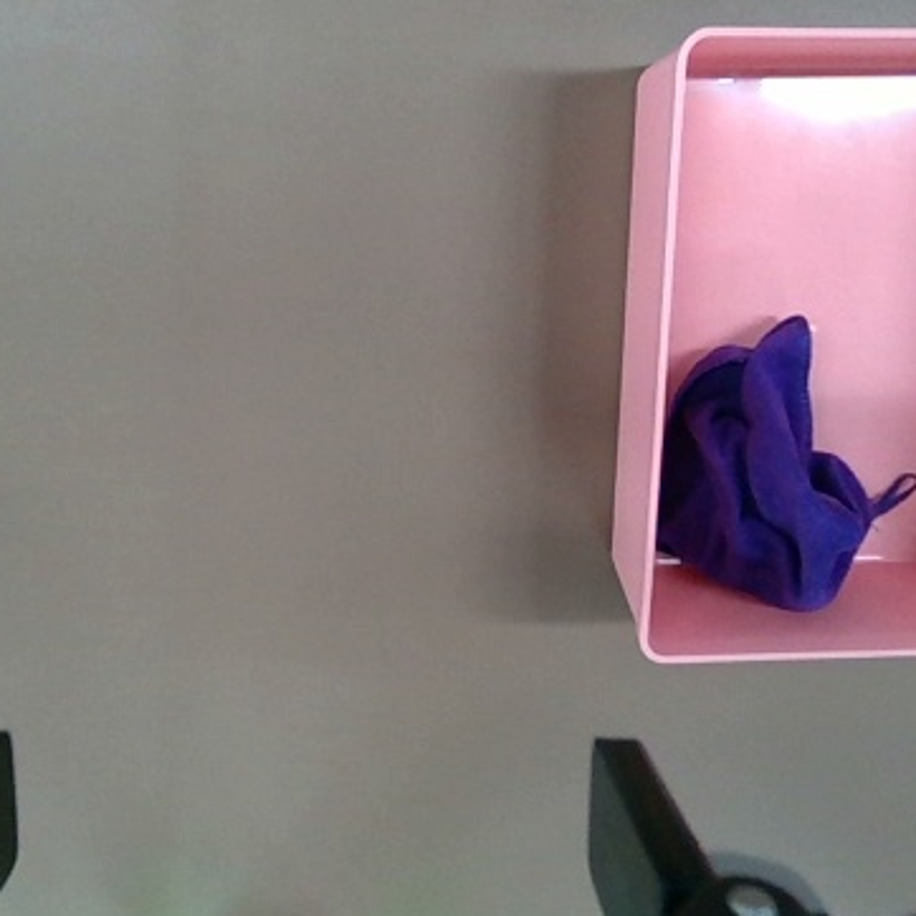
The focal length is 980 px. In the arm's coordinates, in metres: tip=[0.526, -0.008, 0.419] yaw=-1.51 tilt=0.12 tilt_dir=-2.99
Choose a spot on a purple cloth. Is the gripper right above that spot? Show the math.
Purple cloth: pixel (762, 512)
Spot straight below the gripper: (344, 338)
Gap right in the picture ≈ 0.225 m
Gap up in the picture ≈ -0.087 m
Picture right, in the arm's axes = (cos(yaw), sin(yaw)) = (cos(-1.51), sin(-1.51)) = (0.061, -0.998)
Picture up, in the arm's axes = (-sin(yaw), cos(yaw)) = (0.998, 0.061)
Move = gap right · picture right + gap up · picture up = 0.225 · (0.061, -0.998) + (-0.087) · (0.998, 0.061) = (-0.073, -0.230) m
New position = tip + move = (0.526, -0.008) + (-0.073, -0.230) = (0.453, -0.238) m
Distance to move = √((-0.073)² + (-0.230)²) = 0.241 m
Lined up (within 0.02 m)? 0.241 ≥ 0.02, so no
